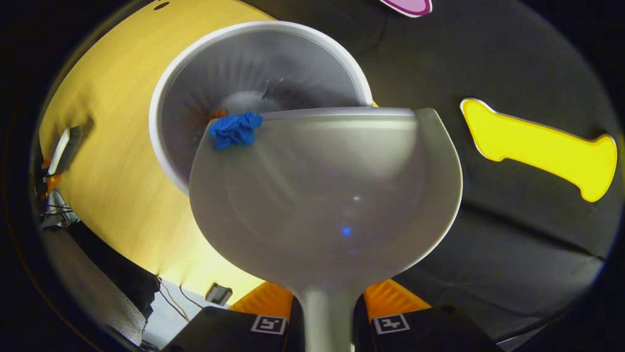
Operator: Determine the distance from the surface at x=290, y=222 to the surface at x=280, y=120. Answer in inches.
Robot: 4 in.
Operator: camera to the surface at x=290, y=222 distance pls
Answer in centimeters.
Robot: 16 cm.
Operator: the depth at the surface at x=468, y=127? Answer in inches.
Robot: 10 in.
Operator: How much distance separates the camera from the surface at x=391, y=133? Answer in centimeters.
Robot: 17 cm.
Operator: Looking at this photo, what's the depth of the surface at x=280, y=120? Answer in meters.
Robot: 0.18 m.
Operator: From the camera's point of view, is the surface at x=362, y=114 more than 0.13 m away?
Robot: Yep.
